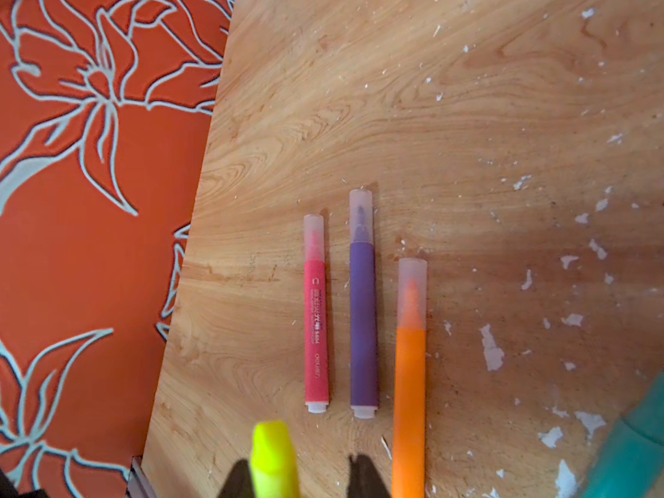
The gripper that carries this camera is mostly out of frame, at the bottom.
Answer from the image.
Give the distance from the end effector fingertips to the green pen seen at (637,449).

Roughly 11.3 centimetres.

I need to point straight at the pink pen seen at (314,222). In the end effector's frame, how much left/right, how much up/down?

Go 0.5 centimetres right and 3.5 centimetres down.

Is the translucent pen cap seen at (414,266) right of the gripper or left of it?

From what I can see, right.

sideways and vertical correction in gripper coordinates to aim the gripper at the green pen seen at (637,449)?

Shift 10.7 centimetres right and 2.4 centimetres down.

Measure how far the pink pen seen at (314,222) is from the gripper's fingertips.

It's 23.1 centimetres.

